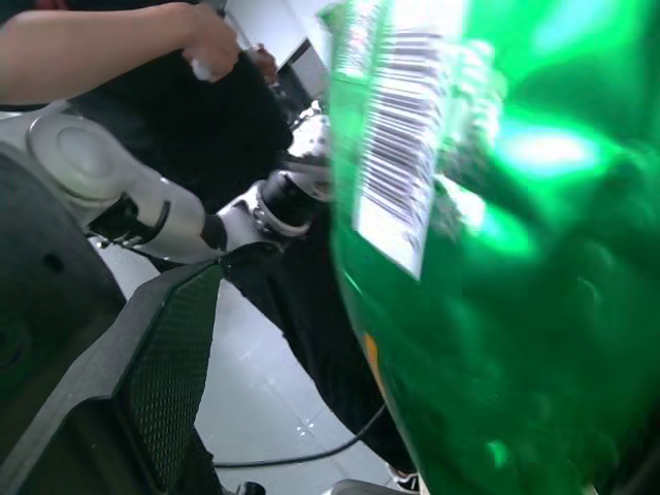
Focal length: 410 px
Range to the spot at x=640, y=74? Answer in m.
About 0.086 metres.
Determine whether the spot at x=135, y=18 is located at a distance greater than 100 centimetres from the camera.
no
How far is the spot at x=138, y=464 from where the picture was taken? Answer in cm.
I'd estimate 6.2 centimetres.
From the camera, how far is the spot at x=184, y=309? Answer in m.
Depth: 0.078 metres.
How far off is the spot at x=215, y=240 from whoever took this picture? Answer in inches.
Depth: 15.2 inches.
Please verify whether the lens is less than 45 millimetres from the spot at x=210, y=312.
no
